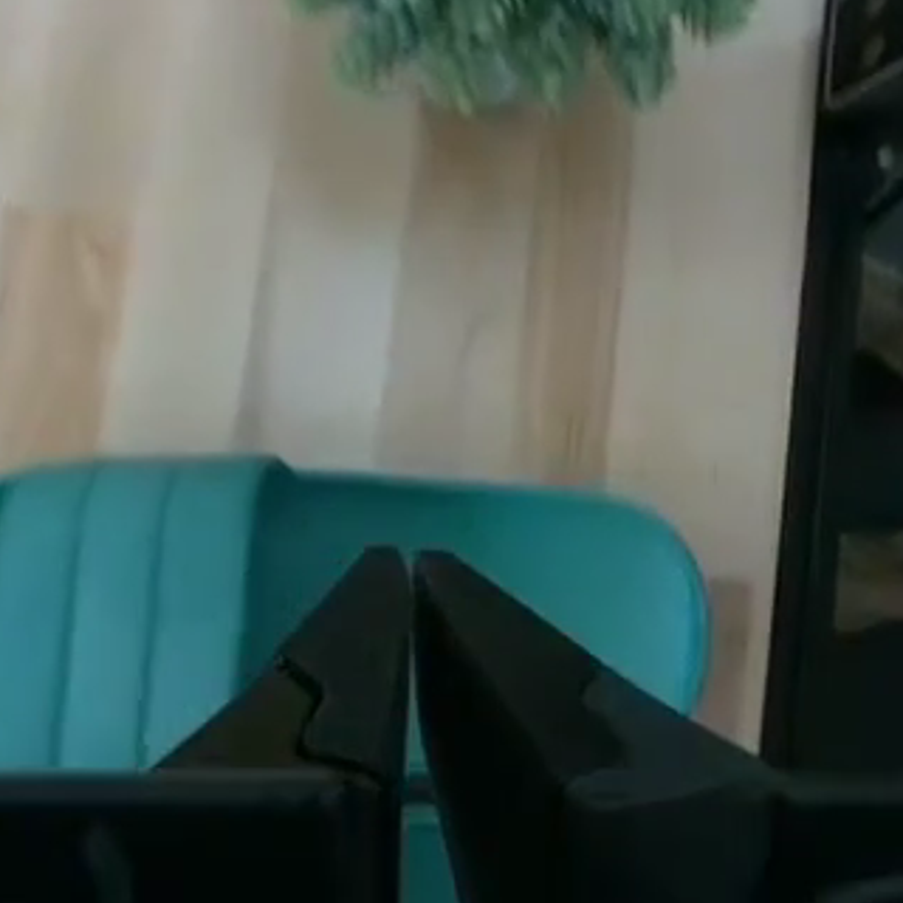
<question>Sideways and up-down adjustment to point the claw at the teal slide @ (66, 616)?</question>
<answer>About 8.1 centimetres to the left and 7.7 centimetres down.</answer>
